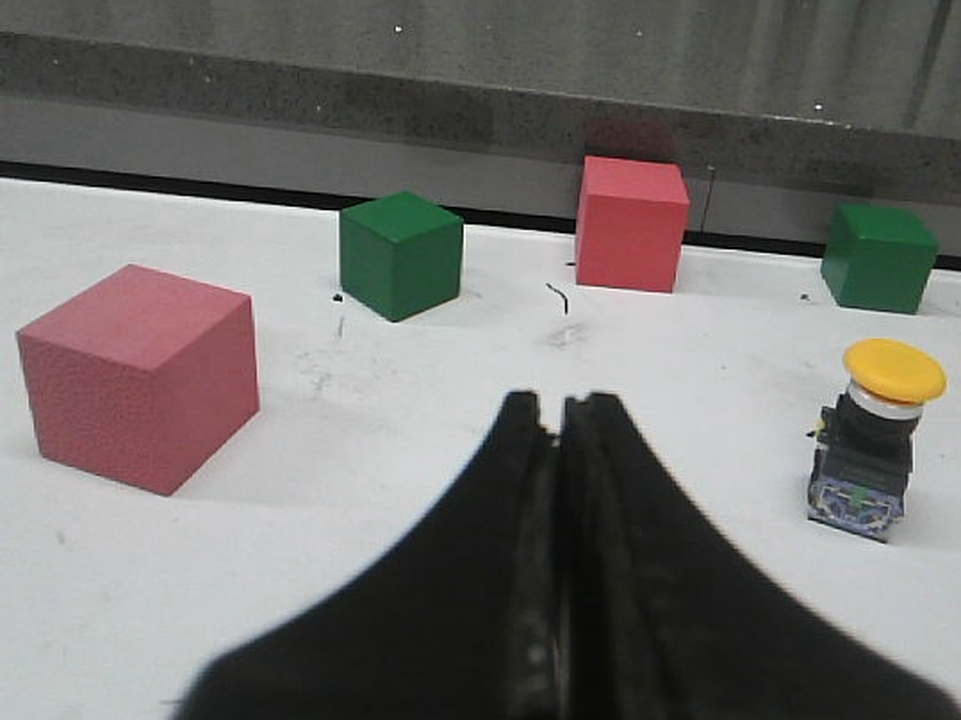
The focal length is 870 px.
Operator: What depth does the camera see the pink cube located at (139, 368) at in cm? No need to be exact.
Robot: About 31cm from the camera.
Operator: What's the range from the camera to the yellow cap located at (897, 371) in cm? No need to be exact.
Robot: I'd estimate 34cm.
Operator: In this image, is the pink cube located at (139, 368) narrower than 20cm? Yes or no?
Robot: Yes.
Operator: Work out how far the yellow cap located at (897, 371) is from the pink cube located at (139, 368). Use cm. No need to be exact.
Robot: Roughly 28cm.
